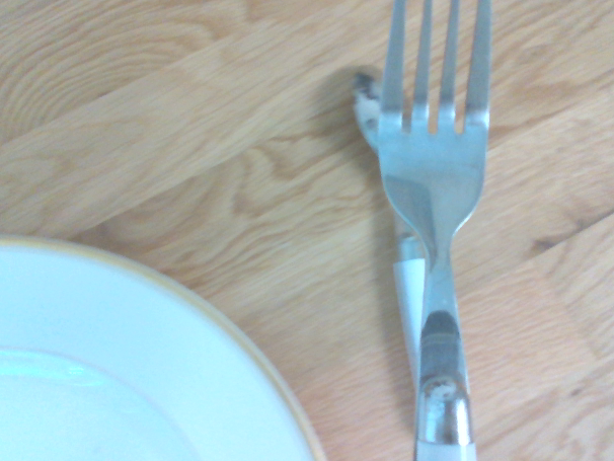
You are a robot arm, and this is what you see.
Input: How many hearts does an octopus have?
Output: An octopus has three hearts.
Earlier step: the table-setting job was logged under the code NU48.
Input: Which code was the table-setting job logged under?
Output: The table-setting job was logged under the code NU48.
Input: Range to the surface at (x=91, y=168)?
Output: 26.5 centimetres
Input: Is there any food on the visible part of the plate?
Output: No, it looks empty.
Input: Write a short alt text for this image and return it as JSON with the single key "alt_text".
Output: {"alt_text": "A metal fork resting over another utensil beside a white plate on a wooden surface"}
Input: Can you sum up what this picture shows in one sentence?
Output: A metal fork lies across another utensil with a pale handle on a wood-grain surface, next to part of a white plate with a gold-coloured rim.
